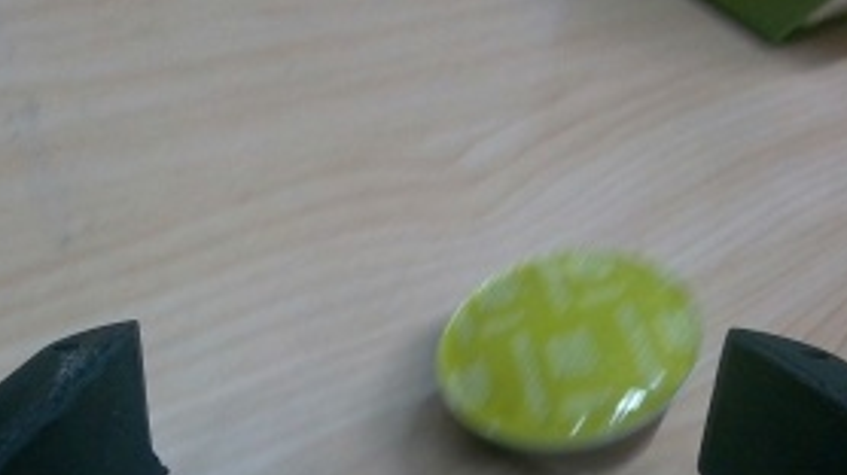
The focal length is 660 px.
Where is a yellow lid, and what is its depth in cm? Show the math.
Position in the image: (568, 345)
Edge pixels: (443, 394), (691, 311)
Span in pixels = √((691 - 443)² + (394 - 311)²) = 262 px
Real span ≈ 5.4 cm
Distance from the camera = focal length · real span / span in pixels = 660 · 5.4 / 262 = 13.6 cm
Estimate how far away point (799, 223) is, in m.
0.213
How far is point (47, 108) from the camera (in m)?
0.227
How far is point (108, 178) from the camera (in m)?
0.208
